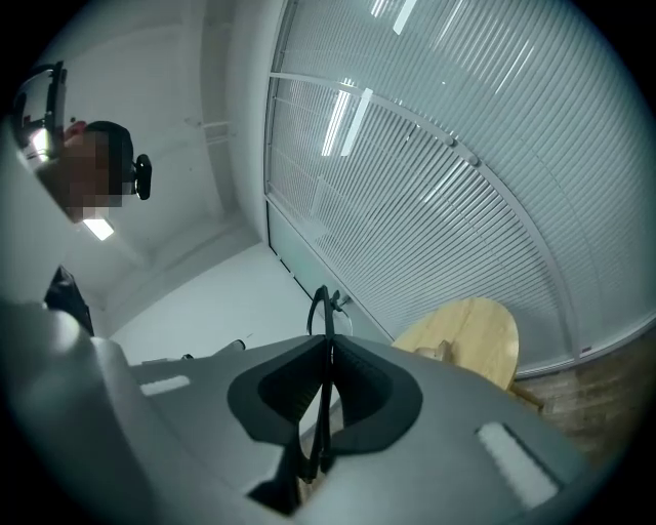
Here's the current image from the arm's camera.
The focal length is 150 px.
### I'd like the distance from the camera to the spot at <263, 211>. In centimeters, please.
Around 179.0 centimeters.

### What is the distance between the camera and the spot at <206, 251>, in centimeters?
Around 217.9 centimeters.

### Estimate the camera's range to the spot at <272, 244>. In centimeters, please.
Around 226.5 centimeters.

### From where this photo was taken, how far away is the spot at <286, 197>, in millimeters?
Around 1357 millimeters.

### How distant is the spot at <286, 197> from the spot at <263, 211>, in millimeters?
Around 598 millimeters.

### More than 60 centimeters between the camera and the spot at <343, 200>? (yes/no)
Yes.

